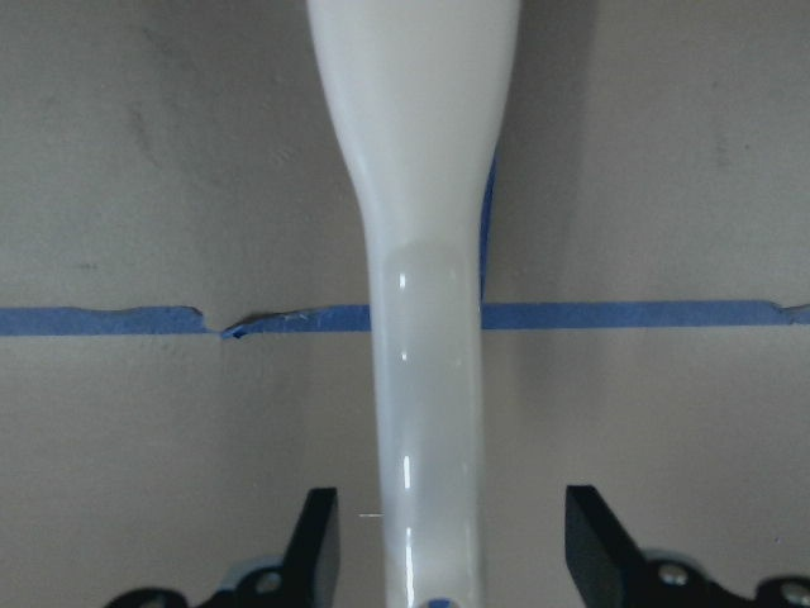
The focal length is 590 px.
To point the jaws dead-on at the white brush handle seen at (414, 70), how much should they move horizontally and vertically in the gripper frame?
Left 1.1 centimeters, up 10.7 centimeters
